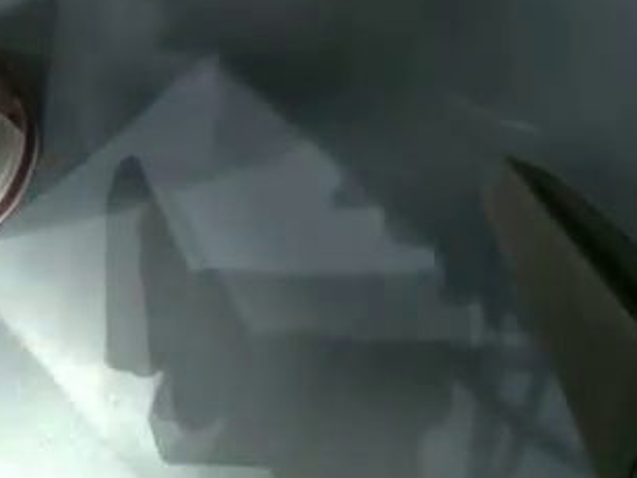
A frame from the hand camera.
Along the viewing direction, how far away is the point at <143, 85>?
[A] 12.7 inches
[B] 8.2 inches
Answer: [B] 8.2 inches
From where this photo was taken, how far away is the point at <104, 3>?
[A] 8.3 inches
[B] 14.4 inches
Answer: [A] 8.3 inches
How far from the point at <567, 160> is the point at <218, 160>?
[A] 2.7 inches
[B] 4.2 inches
Answer: [B] 4.2 inches
How far is the point at <205, 98> from where the picture was taken?
[A] 35.7 inches
[B] 8.3 inches
[C] 13.4 inches
[D] 21.9 inches
Answer: [B] 8.3 inches
